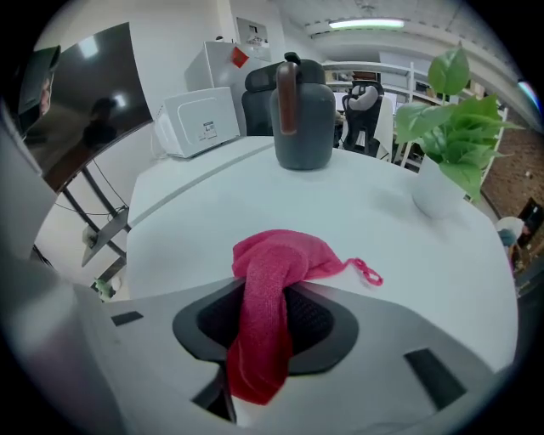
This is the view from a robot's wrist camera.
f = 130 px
**Question:** Find the distance between the pink cloth located at (271, 267) and the spot at (220, 130). (in m) Round it.
**Answer:** 0.62 m.

**Question:** i need the depth for the pink cloth located at (271, 267)
(in m) Round it.
**Answer:** 0.09 m.

**Question:** How far does the spot at (325, 149) lie from the point of view of this shot? (in m) Round it.
**Answer:** 0.24 m.

**Question:** The spot at (369, 238) is how far from the camera? (in m) Round it.
**Answer:** 0.13 m.

**Question:** What's the z-distance of the spot at (222, 223) from the camera? (in m) Round it.
**Answer:** 0.19 m.

